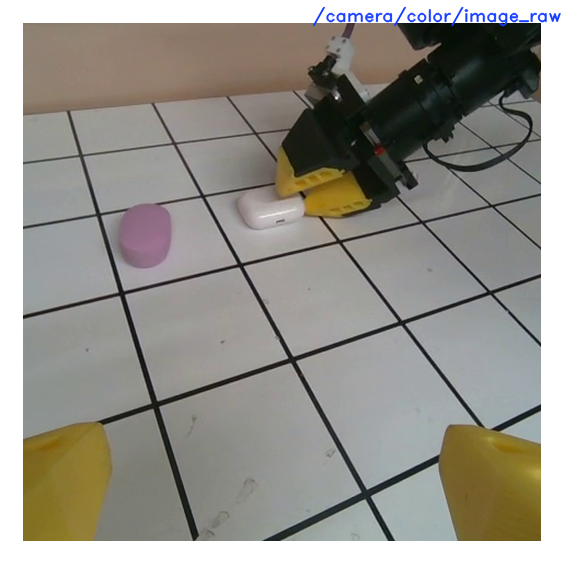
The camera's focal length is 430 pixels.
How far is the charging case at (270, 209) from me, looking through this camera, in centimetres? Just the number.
39.6

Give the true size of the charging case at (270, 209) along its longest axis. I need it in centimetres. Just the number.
6.1

